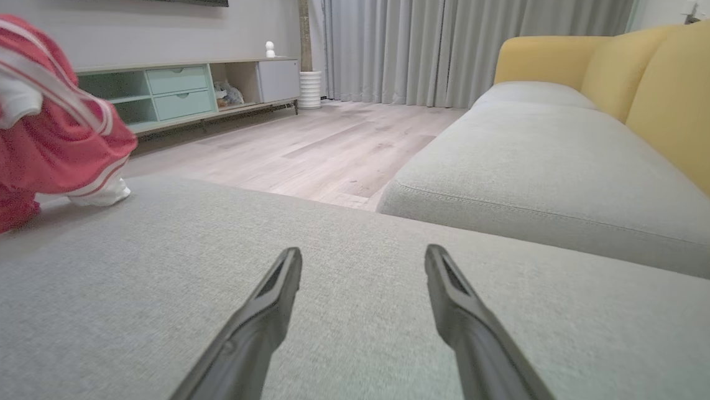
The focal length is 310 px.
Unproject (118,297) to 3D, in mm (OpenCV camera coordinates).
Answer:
(-178, 73, 222)

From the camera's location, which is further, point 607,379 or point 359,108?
point 359,108

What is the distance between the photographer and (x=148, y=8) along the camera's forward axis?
6.993 feet

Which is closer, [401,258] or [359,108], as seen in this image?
[401,258]

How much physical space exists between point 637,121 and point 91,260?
58.84 inches

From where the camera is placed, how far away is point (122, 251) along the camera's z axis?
0.280 metres

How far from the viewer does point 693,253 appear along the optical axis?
381mm

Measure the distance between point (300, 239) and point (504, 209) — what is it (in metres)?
0.342

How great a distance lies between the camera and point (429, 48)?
11.247 feet

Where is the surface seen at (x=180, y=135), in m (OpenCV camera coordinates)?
(-1.336, -0.492, 2.407)

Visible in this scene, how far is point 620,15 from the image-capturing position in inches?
103.52

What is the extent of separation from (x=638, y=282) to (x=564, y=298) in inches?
3.53

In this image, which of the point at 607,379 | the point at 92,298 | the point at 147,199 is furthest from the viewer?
the point at 147,199

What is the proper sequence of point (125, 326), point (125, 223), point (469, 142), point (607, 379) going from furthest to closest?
point (469, 142) → point (125, 223) → point (125, 326) → point (607, 379)

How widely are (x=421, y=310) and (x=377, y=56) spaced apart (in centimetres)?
391.9

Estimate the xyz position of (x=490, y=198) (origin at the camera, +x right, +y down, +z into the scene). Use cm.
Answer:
(21.9, -0.3, 49.6)

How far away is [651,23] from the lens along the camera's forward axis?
2.006 metres

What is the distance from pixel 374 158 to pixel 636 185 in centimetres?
138.5

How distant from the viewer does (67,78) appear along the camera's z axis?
0.335 metres

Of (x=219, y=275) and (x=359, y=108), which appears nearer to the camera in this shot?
(x=219, y=275)

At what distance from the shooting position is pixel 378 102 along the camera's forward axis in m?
3.843

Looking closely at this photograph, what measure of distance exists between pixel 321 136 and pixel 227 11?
1.421 metres

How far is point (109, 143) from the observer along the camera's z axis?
0.381 metres
